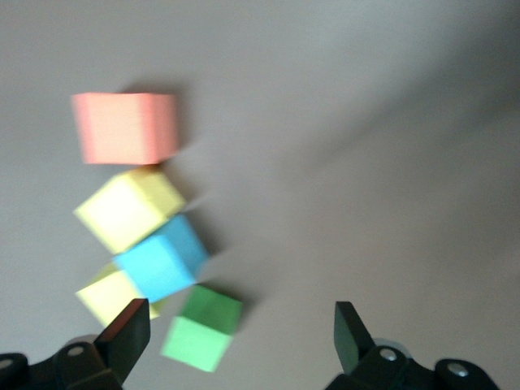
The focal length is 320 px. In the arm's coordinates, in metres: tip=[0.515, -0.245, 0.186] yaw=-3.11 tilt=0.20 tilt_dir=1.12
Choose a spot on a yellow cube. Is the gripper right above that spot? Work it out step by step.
Yellow cube: at (138, 201)
Spot straight below the gripper: (269, 208)
Gap right in the image: about -0.119 m
Gap up in the image: about 0.026 m
Image right, in the arm's axes = (cos(yaw), sin(yaw)) = (cos(-3.11), sin(-3.11)) = (-1.000, -0.032)
Image up, in the arm's axes = (-sin(yaw), cos(yaw)) = (0.032, -1.000)
Move = gap right * image right + gap up * image up = -0.119 * (-1.000, -0.032) + 0.026 * (0.032, -1.000) = (0.120, -0.022) m
New position = tip + move = (0.515, -0.245) + (0.120, -0.022) = (0.635, -0.267) m
Length of the move = sqrt(0.120^2 + (-0.022)^2) = 0.122 m
Lined up (within 0.02 m)? 0.122 >= 0.02, so no
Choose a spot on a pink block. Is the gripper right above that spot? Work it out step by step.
Pink block: at (123, 127)
Spot straight below the gripper: (269, 208)
Gap right in the image: about -0.123 m
Gap up in the image: about 0.093 m
Image right, in the arm's axes = (cos(yaw), sin(yaw)) = (cos(-3.11), sin(-3.11)) = (-1.000, -0.032)
Image up, in the arm's axes = (-sin(yaw), cos(yaw)) = (0.032, -1.000)
Move = gap right * image right + gap up * image up = -0.123 * (-1.000, -0.032) + 0.093 * (0.032, -1.000) = (0.126, -0.089) m
New position = tip + move = (0.515, -0.245) + (0.126, -0.089) = (0.641, -0.334) m
Length of the move = sqrt(0.126^2 + (-0.089)^2) = 0.154 m
Lined up (within 0.02 m)? 0.154 >= 0.02, so no
